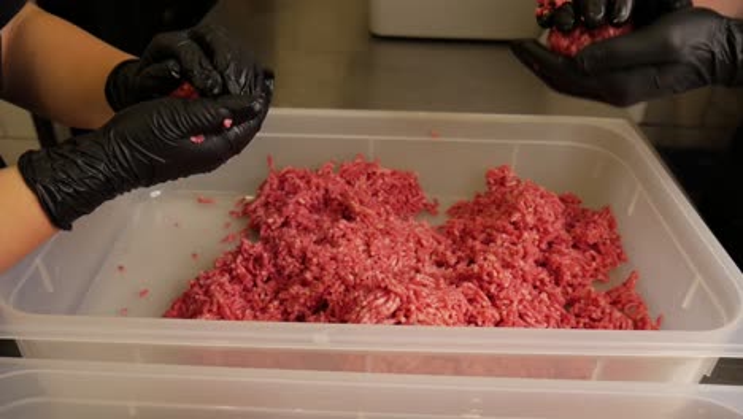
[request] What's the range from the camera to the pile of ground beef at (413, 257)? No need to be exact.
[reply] Estimated at 29 in.
